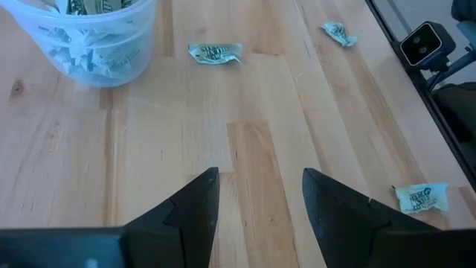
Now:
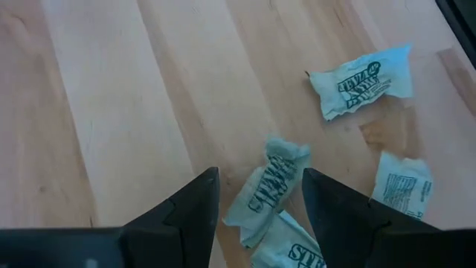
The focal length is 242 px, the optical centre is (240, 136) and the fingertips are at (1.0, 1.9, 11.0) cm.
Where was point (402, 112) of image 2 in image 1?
[443, 218]
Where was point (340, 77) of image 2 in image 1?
[409, 192]
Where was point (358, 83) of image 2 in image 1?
[419, 197]
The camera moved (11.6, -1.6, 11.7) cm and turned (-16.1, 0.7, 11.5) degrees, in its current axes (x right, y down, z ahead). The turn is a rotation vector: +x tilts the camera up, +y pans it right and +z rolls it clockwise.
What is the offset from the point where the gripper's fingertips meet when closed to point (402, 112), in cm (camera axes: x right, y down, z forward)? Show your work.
Same point in image 1: (443, 218)
Lens distortion: small, but the point shifts too little to triangulate reliably
Depth by eye ≈ 13.7 cm
Right of the camera = (x - centre x) · depth / focal length = (402 - 240) · 13.7 / 242 = 9.2 cm
Down from the camera = (y - centre y) · depth / focal length = (112 - 136) · 13.7 / 242 = -1.4 cm
Offset = (right, down, depth) - fingertips = (9.2, -1.4, 13.7) - (1.0, 1.9, 11.0) = (8.2, -3.3, 2.7) cm
Would the fingertips close on that exact spot? no
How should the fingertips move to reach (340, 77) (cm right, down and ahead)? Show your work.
Same point in image 1: (409, 192)
Lens distortion: small
With the camera's turn undone = (409, 192) rotated by (16.1, -0.7, -11.5) degrees = (405, 89)
Parallax in x = 405 - 340 = 65 px
Pixels from centre = 405 - 240 = 165 px
Depth = (focal length · move right - pixels from centre · move ahead) / parallax = (242 · 11.6 - 165 · 11.7) / 65 = (2807.2 - 1930.5) / 65 = 876.7 / 65 = 13.5 cm
Right of the camera = (x - centre x) · depth / focal length = (340 - 240) · 13.5 / 242 = 5.6 cm
Down from the camera = (y - centre y) · depth / focal length = (77 - 136) · 13.5 / 242 = -3.3 cm
Offset = (right, down, depth) - fingertips = (5.6, -3.3, 13.5) - (1.0, 1.9, 11.0) = (4.6, -5.2, 2.5) cm
Would the fingertips close on that exact spot? no
